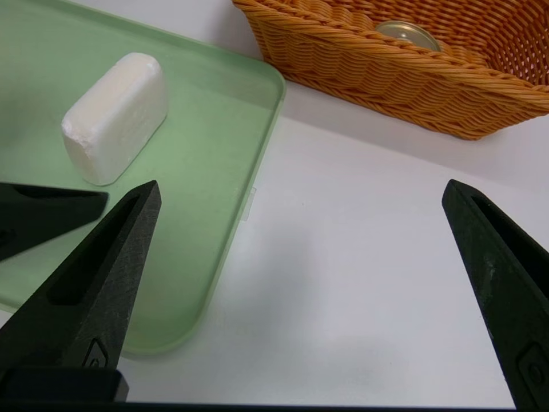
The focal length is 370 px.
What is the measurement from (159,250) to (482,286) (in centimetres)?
20.6

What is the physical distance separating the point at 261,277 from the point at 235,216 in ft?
0.162

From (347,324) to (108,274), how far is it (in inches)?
7.91

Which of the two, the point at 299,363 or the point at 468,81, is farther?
the point at 468,81

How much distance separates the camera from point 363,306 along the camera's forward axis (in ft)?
0.846

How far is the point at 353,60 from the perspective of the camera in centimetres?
30.0

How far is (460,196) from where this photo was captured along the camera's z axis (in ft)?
0.360

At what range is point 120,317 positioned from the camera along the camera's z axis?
0.087 m

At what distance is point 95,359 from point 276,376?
0.571ft

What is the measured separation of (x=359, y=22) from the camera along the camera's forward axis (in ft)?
1.336

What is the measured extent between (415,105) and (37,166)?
31.2cm

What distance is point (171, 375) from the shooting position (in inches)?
8.58

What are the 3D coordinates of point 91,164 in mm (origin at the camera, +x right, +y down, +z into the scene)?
(-121, -27, 243)

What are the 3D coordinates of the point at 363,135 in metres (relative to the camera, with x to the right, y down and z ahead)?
(0.081, -0.064, 0.339)

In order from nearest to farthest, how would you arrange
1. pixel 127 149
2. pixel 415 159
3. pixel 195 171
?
1. pixel 127 149
2. pixel 195 171
3. pixel 415 159

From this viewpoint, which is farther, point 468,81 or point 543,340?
point 468,81

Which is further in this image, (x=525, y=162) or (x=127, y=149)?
(x=525, y=162)

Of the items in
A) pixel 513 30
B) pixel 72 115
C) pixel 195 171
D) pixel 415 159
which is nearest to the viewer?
pixel 72 115

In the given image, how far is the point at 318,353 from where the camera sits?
0.238 metres

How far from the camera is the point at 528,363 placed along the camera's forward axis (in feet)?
0.252

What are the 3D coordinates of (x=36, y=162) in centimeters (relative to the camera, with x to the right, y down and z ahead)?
(-17.8, -3.2, 27.3)

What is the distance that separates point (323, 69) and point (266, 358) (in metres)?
0.239

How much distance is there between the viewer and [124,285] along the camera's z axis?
9.0 cm
